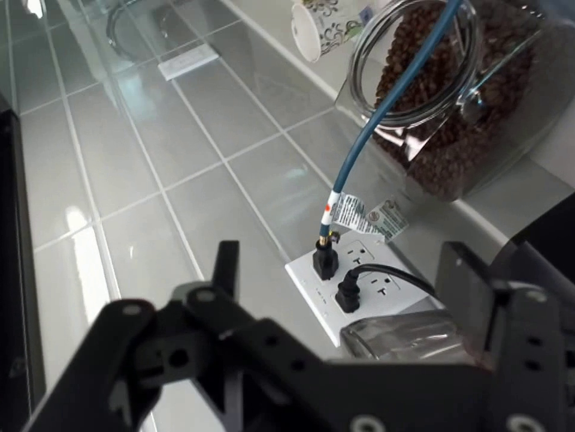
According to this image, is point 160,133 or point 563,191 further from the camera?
point 160,133

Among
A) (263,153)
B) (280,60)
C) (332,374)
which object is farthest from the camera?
(280,60)

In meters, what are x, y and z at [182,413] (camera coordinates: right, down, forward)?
(-0.105, 0.196, 0.429)

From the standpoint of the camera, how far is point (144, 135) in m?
0.77

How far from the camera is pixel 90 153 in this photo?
766 millimetres

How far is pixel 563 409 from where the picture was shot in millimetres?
76

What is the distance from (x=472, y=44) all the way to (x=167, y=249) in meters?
0.42

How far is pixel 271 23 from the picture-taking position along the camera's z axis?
0.94 metres

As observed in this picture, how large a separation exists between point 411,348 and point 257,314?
0.864 ft

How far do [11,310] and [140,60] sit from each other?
0.64 metres

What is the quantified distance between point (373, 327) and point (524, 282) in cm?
9.9

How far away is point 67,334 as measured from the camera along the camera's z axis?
51.1 centimetres

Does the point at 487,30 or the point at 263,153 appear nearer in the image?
the point at 487,30

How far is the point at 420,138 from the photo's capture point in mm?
423

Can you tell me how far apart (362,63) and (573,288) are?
286 millimetres

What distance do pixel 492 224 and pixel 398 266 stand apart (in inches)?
4.49

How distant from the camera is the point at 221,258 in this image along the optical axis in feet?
0.49

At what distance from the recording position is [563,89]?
433mm

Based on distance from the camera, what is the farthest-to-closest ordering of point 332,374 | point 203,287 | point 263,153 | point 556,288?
1. point 263,153
2. point 556,288
3. point 203,287
4. point 332,374

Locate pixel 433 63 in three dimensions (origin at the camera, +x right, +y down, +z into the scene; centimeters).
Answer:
(13.7, -14.3, 42.6)

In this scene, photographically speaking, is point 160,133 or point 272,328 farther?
point 160,133

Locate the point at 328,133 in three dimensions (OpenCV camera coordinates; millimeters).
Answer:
(61, -125, 674)

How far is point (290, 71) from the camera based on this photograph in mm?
806
